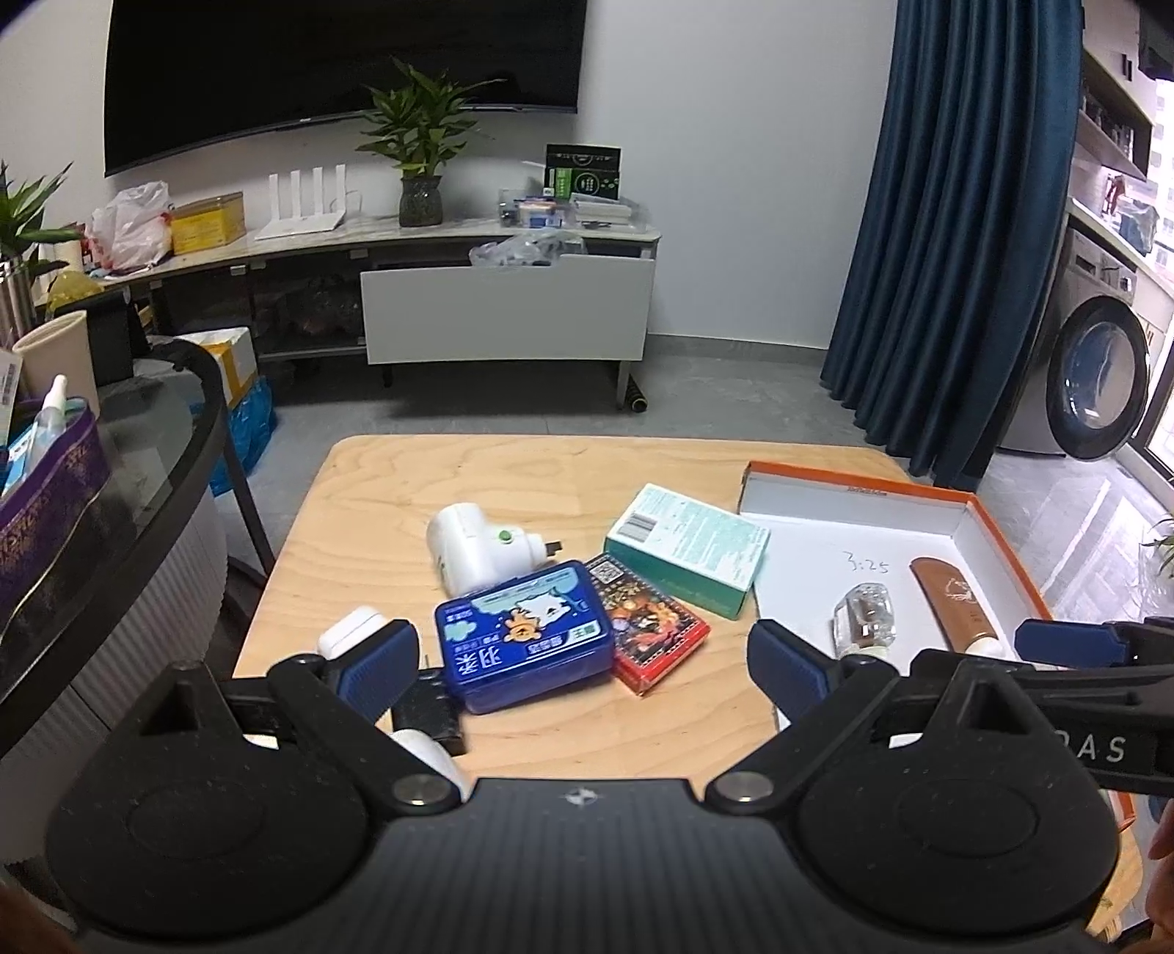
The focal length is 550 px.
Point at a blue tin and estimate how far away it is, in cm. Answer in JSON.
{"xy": [523, 643], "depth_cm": 23.3}
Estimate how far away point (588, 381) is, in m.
1.252
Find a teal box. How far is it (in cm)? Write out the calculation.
Location: (687, 549)
Edges: (617, 521), (755, 576)
Apparent size = √((755 − 617)² + (576 − 521)²) = 149 px
Physical size ≈ 8.5 cm
Depth = focal length × physical size / apparent size = 550 × 8.5 / 149 = 31.4 cm
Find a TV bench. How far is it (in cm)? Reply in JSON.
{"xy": [507, 309], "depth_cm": 89.0}
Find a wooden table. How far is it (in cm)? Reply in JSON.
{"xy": [514, 478], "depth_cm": 38.9}
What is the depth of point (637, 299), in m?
0.913
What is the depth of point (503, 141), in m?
1.009
